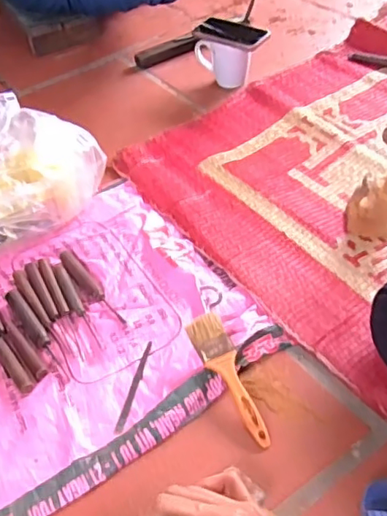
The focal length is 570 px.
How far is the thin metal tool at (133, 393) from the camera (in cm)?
74.5
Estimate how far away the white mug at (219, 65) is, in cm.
119.3
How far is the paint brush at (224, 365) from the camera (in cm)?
71.4
